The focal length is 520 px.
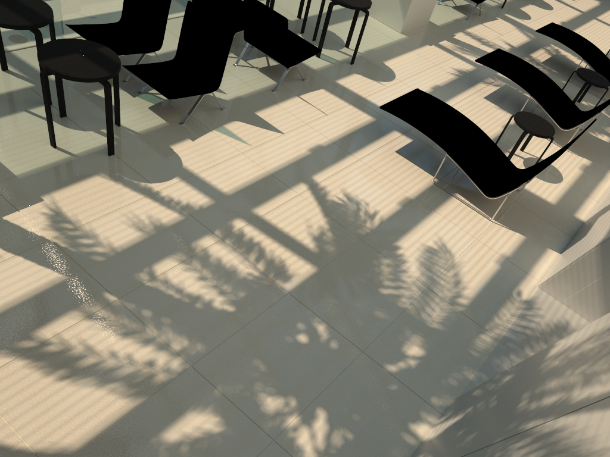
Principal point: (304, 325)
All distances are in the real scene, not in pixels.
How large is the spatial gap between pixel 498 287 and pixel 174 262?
3.17 meters

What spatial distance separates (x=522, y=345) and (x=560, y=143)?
14.4 ft

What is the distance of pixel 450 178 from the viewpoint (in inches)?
248

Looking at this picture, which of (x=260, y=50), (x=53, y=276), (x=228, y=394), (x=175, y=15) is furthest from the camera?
(x=175, y=15)

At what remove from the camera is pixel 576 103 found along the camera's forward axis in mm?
8747

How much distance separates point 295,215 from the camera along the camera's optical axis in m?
5.17

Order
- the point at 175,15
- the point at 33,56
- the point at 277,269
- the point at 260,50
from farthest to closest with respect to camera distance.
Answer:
the point at 175,15 > the point at 260,50 > the point at 33,56 > the point at 277,269

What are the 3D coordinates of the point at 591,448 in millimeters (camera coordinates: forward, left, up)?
(1969, -1087, -468)

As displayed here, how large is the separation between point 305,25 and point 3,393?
7191 mm

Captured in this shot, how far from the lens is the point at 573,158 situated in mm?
7446

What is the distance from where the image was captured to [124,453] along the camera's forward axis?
3.30 metres

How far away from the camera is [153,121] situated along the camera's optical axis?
5569mm

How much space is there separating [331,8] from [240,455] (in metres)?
6.24

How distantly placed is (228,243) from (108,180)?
1292mm

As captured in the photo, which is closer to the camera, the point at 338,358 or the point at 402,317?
the point at 338,358

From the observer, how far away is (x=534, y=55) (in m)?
9.73

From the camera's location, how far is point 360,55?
7855 millimetres

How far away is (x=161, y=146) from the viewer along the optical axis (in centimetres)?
532

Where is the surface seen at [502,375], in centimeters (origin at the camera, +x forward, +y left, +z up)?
(369, -140, -36)

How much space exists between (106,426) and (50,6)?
4.66 metres

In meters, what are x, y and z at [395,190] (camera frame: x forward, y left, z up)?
(5.86, -1.03, 1.53)

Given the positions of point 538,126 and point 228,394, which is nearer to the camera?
point 228,394

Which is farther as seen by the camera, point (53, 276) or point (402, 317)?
point (402, 317)
